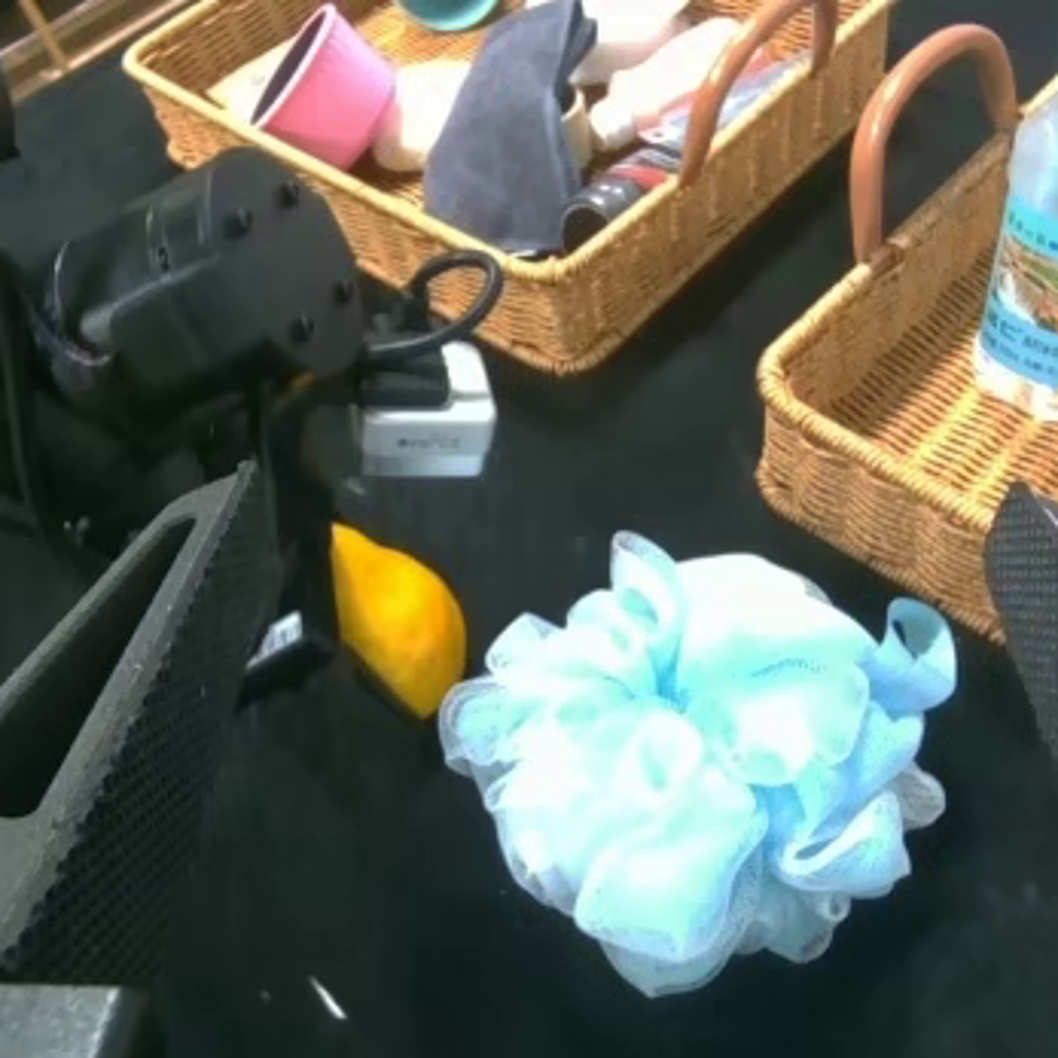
Can you estimate how wide the puff actually is? Measure in inches.
5.1

How far is the pear from where the picture was taken? Measure in inches.
14.6

